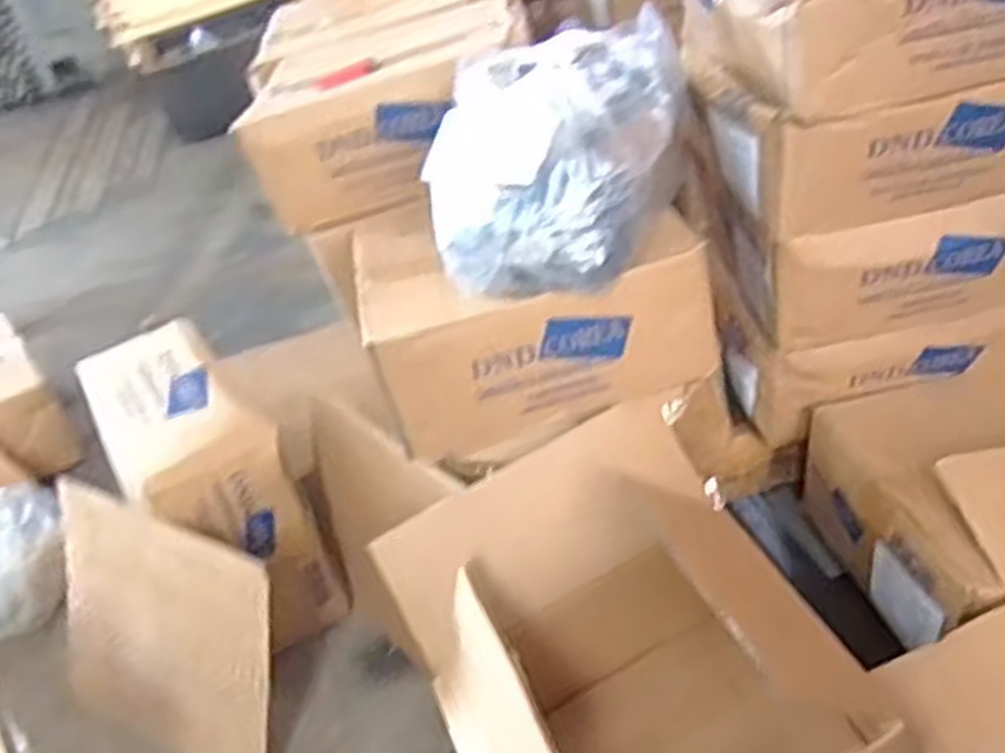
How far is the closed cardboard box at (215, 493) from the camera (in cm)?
106.2
